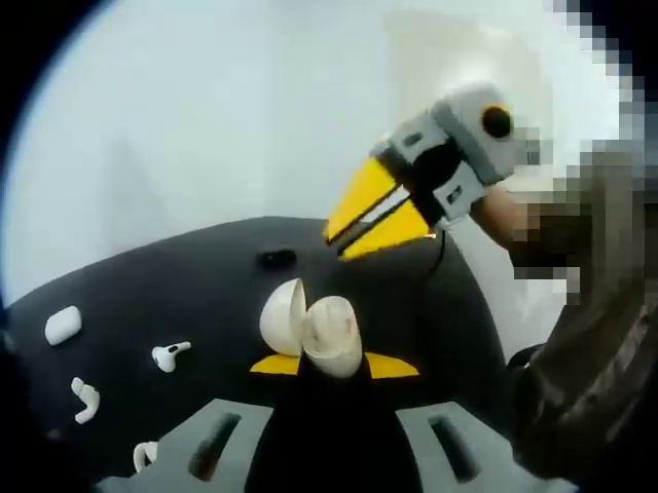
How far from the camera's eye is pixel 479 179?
0.14 metres

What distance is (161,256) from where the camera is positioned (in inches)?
12.52

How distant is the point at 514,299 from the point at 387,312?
2.233 feet

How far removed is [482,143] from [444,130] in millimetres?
32

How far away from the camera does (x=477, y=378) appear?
9.5 centimetres

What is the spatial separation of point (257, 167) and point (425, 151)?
0.77 metres

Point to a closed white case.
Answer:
[63,325]

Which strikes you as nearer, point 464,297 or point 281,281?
point 464,297

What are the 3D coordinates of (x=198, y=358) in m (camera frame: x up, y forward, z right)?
(-0.070, 0.111, -0.090)

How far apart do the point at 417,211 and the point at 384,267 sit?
0.18 metres

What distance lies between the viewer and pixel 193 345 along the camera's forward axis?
4.79 inches

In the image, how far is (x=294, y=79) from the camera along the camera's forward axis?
611 millimetres

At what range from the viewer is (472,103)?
0.10 m

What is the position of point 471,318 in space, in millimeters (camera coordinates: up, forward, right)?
(-58, 158, 119)

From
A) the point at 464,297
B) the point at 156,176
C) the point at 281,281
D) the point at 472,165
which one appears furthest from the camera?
the point at 156,176

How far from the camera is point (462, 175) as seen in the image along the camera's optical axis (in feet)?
0.43

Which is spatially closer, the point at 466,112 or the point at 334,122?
the point at 466,112

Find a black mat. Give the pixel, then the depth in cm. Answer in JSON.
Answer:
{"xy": [154, 277], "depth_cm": 22.6}

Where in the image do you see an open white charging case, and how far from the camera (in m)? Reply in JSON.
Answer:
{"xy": [308, 331], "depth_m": 0.095}

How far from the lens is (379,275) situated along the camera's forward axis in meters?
0.26
